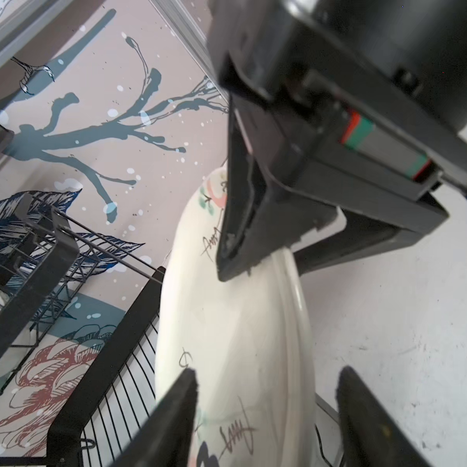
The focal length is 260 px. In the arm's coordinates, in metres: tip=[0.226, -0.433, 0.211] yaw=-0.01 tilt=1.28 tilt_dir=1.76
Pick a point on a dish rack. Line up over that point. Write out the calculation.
Dish rack: at (44, 268)
Going straight down, the gripper lands at: (399, 441)
Offset right in the picture ≈ -0.162 m
Offset up in the picture ≈ 0.085 m
Picture right, in the arm's axes = (cos(yaw), sin(yaw)) = (cos(-0.01), sin(-0.01)) = (1.000, -0.010)
Picture up, in the arm's axes = (-sin(yaw), cos(yaw)) = (0.010, 1.000)
Move = offset right × picture right + offset up × picture up = -0.162 × (1.000, -0.010) + 0.085 × (0.010, 1.000) = (-0.161, 0.087) m
New position = tip + move = (0.226, -0.433) + (-0.161, 0.087) = (0.065, -0.346) m
Distance to move = √((-0.161)² + 0.087²) = 0.183 m
Lined up before the move (within 0.02 m)? 0.183 ≥ 0.02, so no
